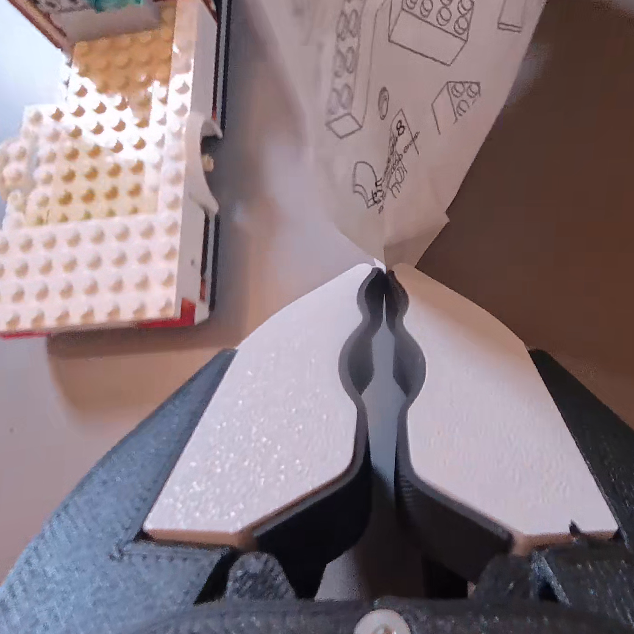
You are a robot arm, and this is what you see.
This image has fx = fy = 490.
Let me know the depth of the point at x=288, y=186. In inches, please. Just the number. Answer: 6.7
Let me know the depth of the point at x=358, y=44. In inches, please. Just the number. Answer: 3.3
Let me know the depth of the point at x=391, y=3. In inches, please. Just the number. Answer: 3.3
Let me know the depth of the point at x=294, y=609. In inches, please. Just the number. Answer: 2.1
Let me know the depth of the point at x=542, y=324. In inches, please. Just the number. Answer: 5.3
